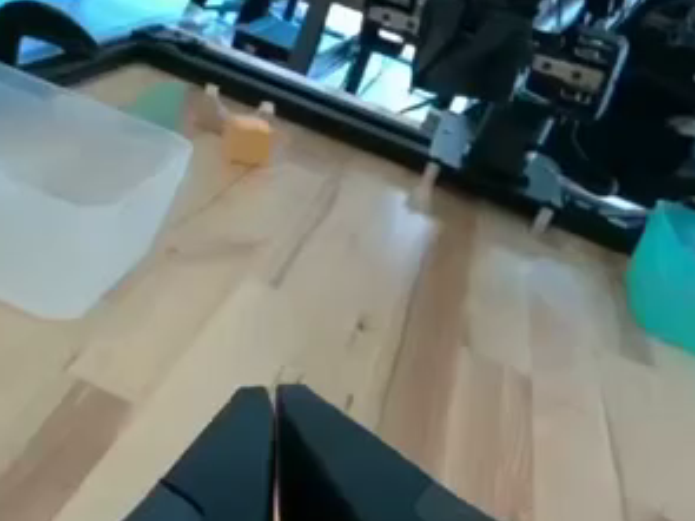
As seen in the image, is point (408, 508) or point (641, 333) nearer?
point (408, 508)

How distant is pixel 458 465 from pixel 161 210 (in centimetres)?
19.9

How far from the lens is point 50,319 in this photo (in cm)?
34.2

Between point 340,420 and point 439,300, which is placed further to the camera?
point 439,300

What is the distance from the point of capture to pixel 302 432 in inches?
3.45

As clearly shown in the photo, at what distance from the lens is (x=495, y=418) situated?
1.377 feet

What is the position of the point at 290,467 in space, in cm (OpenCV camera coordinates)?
(-0.7, 2.4, 8.8)

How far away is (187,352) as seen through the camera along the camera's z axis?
365mm

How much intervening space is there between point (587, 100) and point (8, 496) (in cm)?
45.2

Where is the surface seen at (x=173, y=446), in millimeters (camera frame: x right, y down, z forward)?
(-72, 77, 304)

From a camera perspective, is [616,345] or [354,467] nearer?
[354,467]

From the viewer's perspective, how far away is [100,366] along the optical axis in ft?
1.076

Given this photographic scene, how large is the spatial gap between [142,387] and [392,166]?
44.5 cm

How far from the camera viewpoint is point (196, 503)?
2.66 inches

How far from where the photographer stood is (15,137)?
43.3cm

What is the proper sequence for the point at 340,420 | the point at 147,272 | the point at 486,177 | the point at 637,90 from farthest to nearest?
the point at 637,90
the point at 486,177
the point at 147,272
the point at 340,420

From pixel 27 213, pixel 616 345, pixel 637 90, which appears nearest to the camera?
pixel 27 213

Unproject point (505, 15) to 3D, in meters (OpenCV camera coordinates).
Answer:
(0.100, -0.160, 0.535)

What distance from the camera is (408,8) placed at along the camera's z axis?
57.3cm

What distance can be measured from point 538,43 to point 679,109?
67.21 inches

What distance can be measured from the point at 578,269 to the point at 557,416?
244 mm

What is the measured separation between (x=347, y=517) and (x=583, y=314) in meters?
0.542

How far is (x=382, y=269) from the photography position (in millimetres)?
530
